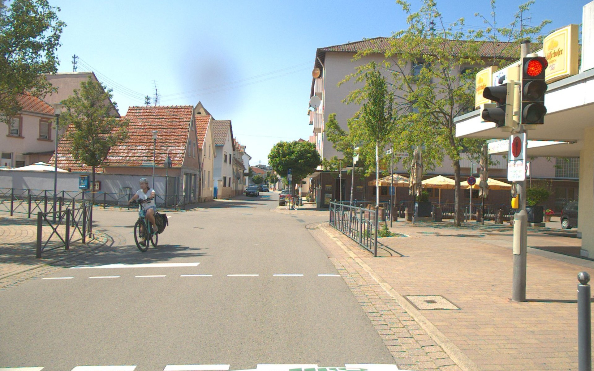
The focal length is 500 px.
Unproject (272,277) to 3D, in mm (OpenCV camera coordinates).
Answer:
(-477, 1471, 8079)

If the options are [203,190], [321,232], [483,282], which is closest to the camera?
[483,282]

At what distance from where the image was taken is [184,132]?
129ft

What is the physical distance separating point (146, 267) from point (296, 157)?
28.2 meters

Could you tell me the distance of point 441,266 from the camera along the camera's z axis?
362 inches

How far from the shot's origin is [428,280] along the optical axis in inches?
311

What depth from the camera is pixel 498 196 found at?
4053cm

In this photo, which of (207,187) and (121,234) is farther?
(207,187)

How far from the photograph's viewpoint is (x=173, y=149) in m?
38.5

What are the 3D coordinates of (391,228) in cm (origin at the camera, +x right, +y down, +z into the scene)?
(322, 158, 1796)

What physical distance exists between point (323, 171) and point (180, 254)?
95.0ft

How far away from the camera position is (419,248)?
11897mm

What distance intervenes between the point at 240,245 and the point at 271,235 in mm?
2886

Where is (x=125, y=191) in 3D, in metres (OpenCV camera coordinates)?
(-11.78, 0.59, 33.38)

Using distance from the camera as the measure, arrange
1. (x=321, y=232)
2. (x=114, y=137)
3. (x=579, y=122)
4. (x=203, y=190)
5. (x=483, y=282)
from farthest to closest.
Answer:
(x=203, y=190), (x=114, y=137), (x=321, y=232), (x=579, y=122), (x=483, y=282)

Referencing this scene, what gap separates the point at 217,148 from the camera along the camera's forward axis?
57.3m

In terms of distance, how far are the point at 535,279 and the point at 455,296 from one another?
192 centimetres

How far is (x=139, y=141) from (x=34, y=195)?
8412 mm

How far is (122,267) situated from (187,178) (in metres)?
31.1

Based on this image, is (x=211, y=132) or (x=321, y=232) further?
(x=211, y=132)

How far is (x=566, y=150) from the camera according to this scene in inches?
653

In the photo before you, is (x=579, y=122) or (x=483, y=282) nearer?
(x=483, y=282)

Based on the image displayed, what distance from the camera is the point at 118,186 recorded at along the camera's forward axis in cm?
3389
